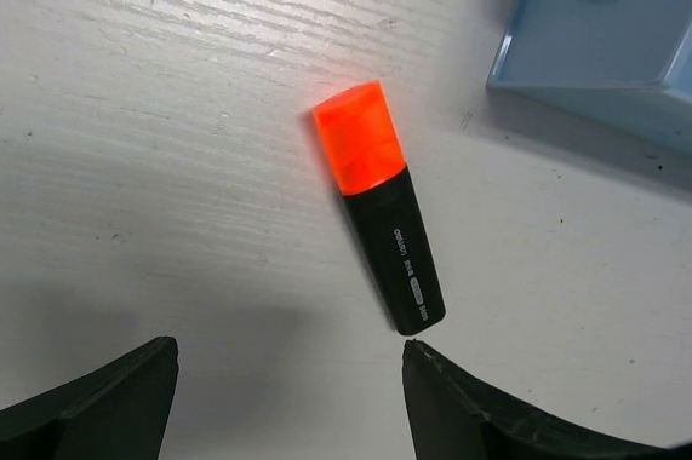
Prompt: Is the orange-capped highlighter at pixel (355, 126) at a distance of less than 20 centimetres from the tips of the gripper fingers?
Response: Yes.

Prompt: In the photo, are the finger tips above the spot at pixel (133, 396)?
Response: Yes.

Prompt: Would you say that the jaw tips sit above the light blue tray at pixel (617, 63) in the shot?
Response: No.

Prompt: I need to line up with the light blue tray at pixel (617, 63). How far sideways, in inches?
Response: Maybe 3.7 inches to the right.

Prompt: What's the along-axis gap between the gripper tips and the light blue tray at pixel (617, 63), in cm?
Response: Still 5.5 centimetres.

